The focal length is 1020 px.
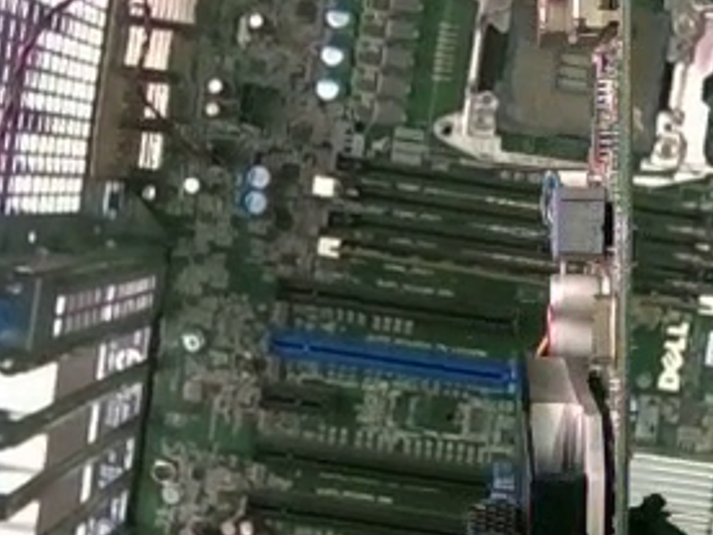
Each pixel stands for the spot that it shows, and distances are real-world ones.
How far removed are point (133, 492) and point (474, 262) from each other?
0.155 metres

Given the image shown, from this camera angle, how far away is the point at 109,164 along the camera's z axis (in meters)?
0.373

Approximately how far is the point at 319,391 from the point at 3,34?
0.174 metres

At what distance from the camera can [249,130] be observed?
0.387 metres

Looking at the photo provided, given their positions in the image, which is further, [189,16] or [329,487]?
[329,487]

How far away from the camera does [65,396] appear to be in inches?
12.89

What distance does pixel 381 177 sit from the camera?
14.95 inches

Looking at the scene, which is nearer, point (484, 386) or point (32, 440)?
point (32, 440)

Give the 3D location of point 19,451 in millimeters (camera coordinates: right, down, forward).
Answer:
(-93, 51, 305)

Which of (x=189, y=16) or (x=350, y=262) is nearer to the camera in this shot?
(x=189, y=16)

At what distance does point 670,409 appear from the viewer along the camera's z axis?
14.67 inches

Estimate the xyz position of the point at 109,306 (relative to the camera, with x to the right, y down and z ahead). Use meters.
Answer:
(-0.078, 0.012, 0.345)

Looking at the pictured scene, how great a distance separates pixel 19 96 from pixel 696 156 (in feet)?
0.730

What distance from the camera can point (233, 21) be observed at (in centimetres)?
38.6

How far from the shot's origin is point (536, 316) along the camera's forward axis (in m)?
0.376

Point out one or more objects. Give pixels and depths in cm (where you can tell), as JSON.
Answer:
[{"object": "gpu", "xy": [579, 373]}, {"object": "motherboard", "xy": [350, 112], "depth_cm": 38.2}]

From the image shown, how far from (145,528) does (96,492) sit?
0.044m

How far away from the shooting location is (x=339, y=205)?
15.01 inches
